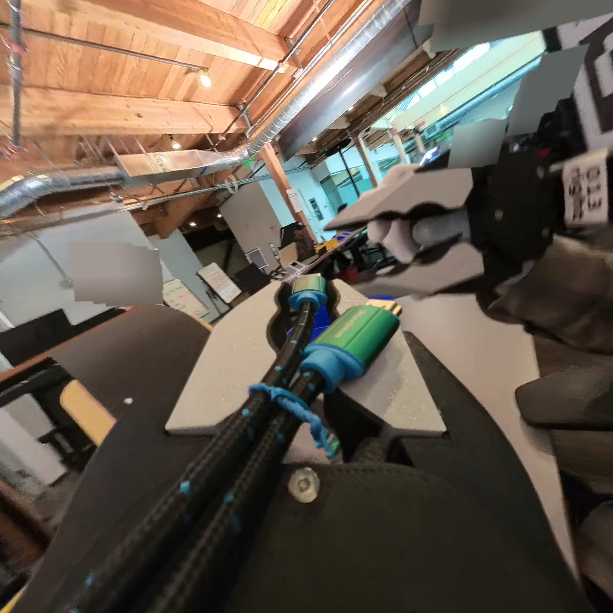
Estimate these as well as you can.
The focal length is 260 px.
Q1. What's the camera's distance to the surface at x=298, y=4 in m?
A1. 3.10

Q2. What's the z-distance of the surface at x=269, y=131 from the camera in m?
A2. 4.05

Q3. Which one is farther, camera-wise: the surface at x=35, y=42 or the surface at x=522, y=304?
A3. surface at x=35, y=42

